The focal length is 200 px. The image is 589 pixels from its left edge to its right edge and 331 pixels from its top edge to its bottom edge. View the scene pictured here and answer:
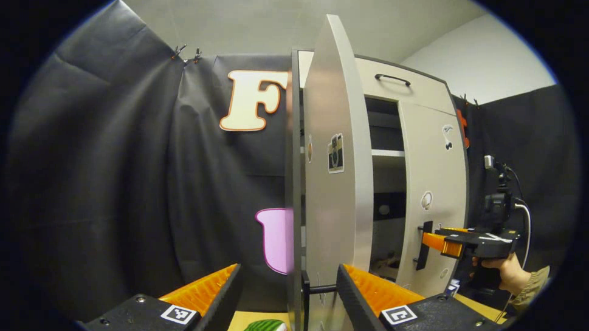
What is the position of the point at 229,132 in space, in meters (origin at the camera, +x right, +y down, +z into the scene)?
(-0.237, -0.140, 0.676)

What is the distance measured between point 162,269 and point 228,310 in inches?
24.12

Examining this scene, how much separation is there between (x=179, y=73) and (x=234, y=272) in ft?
2.84

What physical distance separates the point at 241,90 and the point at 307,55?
14.16 inches

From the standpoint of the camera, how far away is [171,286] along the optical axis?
0.45 m

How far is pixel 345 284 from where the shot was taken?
0.343 feet

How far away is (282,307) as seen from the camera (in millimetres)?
611

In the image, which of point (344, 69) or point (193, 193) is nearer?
point (344, 69)

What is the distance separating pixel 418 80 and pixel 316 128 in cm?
48.3

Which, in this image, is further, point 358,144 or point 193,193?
point 193,193

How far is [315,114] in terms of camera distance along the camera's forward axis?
0.28m

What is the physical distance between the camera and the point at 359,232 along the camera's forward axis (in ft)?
0.41

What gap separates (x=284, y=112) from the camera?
704 mm

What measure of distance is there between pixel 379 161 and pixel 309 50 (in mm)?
414

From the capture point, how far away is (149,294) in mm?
335

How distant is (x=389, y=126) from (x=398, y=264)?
58.9cm

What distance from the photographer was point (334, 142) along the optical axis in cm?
18.4

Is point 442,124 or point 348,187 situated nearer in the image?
point 348,187

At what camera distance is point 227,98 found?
69.5 cm

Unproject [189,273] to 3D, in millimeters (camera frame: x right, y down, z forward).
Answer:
(-401, 454, 547)

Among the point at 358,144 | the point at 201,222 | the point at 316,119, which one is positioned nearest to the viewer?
the point at 358,144

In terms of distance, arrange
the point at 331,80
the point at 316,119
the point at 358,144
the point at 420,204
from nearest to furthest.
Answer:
the point at 358,144 → the point at 331,80 → the point at 316,119 → the point at 420,204

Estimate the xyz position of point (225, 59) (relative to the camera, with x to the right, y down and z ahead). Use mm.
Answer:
(-302, -554, 718)
